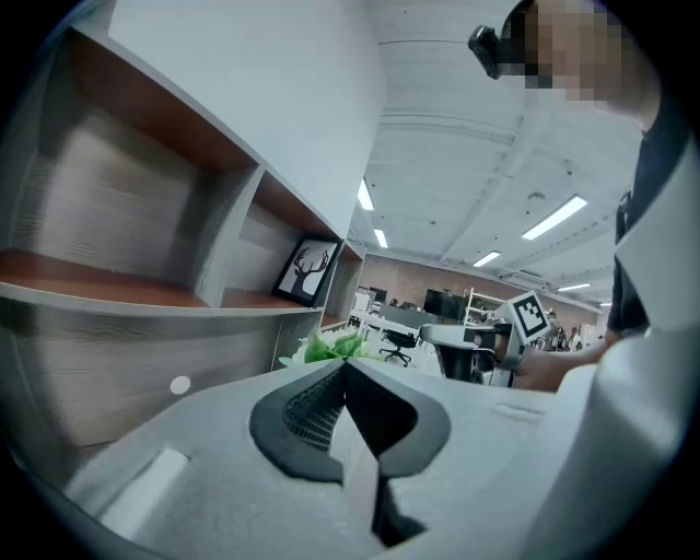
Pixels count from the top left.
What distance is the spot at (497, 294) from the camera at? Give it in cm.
It's about 406.5cm away.
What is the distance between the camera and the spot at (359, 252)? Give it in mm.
Roughly 709mm.
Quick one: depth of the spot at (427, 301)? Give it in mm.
4635mm, roughly.
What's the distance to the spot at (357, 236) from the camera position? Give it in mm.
The depth is 5053mm.
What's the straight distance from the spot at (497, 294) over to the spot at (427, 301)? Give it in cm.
Best guess: 229.8cm.
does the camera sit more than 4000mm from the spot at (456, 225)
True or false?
False.
